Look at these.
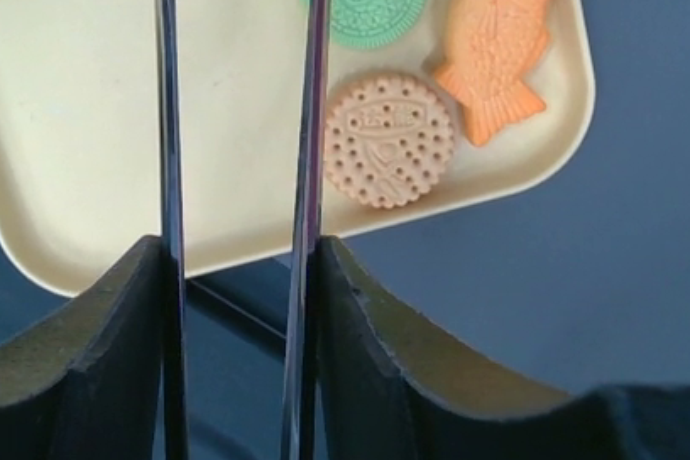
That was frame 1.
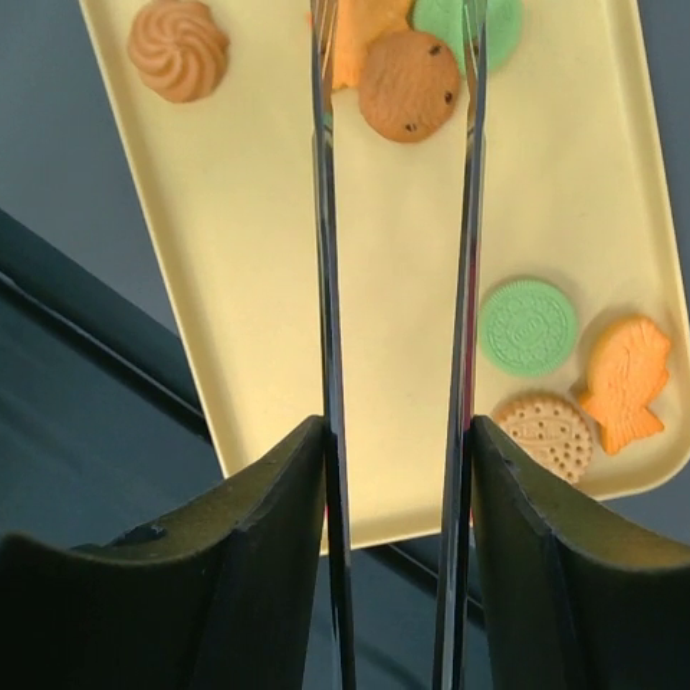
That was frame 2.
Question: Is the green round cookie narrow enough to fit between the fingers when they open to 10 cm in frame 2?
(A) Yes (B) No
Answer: A

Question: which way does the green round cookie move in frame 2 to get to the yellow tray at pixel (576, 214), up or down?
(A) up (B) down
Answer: A

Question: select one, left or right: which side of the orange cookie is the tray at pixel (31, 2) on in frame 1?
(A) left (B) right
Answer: A

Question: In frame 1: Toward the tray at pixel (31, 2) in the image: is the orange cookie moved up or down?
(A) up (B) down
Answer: A

